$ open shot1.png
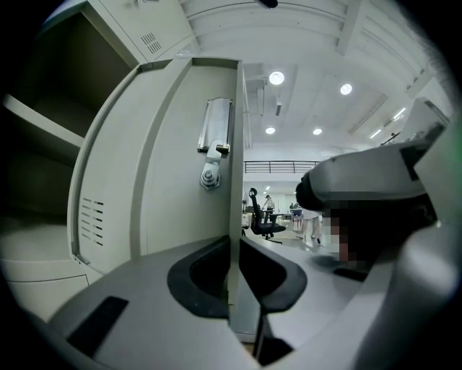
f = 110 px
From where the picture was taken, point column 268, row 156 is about 6.4 m away.
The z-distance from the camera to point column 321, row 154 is 5.7 m.
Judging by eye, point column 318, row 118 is 4.2 m from the camera.
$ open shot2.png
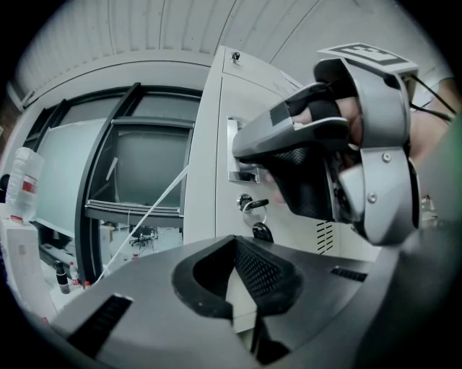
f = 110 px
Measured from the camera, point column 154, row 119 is 0.8 m away.
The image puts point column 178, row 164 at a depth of 0.9 m.
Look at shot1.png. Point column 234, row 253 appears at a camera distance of 0.1 m.
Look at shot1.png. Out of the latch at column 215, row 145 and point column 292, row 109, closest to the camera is the latch at column 215, row 145.
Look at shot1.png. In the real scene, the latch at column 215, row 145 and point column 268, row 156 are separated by 6.8 m, point to point.
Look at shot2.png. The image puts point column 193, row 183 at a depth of 0.1 m.
